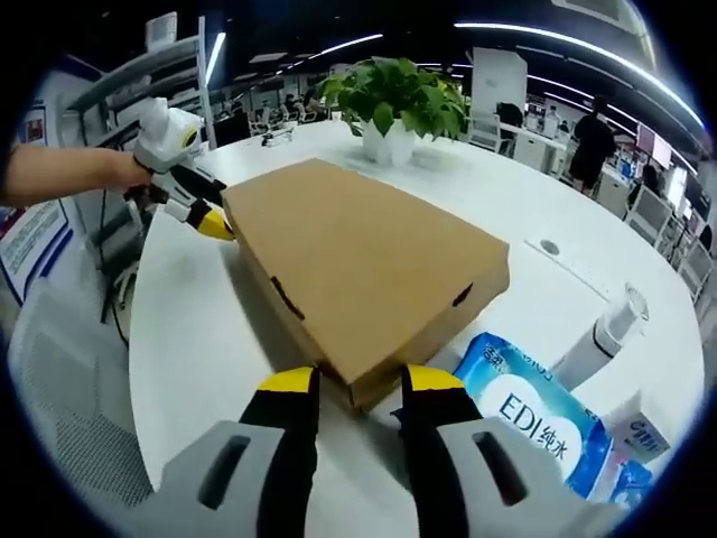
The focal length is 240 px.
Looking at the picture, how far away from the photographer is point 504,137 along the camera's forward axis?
2.281 meters

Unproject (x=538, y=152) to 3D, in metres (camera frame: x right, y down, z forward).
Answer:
(2.081, -1.305, 1.923)

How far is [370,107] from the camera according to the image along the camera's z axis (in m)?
0.450

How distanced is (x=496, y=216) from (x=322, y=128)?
47.97 inches

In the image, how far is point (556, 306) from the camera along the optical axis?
0.212 meters

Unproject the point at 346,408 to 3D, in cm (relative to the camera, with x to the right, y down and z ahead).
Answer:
(-1.0, 11.0, 15.7)

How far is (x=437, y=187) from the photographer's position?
0.462 metres

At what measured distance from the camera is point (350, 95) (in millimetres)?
448

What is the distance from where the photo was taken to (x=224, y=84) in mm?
4173

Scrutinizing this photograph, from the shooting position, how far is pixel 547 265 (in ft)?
0.884

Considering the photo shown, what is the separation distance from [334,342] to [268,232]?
0.383 feet

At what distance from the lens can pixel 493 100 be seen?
354.0 centimetres

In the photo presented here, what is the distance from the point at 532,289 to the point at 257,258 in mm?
303

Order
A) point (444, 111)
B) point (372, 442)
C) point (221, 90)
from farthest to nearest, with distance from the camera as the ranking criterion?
point (221, 90) → point (444, 111) → point (372, 442)

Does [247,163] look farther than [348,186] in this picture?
Yes

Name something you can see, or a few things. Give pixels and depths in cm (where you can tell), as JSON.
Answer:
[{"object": "white bottle", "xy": [605, 331]}, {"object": "blue tissue pack", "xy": [532, 420], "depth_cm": 9.9}]

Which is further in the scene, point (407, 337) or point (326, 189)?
point (326, 189)

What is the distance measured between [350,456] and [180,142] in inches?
13.41
